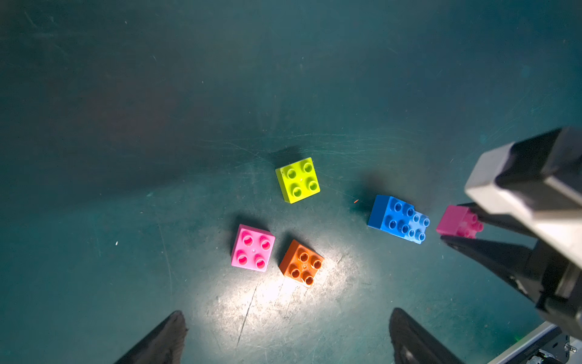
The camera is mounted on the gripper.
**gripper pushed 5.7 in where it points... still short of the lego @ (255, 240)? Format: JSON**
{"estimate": false}

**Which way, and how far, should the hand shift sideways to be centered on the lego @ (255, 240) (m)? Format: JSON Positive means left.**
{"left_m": 0.029}

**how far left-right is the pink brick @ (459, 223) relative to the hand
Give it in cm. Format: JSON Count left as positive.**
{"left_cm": -17.1}

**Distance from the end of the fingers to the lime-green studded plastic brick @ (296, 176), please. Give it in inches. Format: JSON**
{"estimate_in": 4.1}

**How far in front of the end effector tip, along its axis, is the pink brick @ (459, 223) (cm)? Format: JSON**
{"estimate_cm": 10.4}

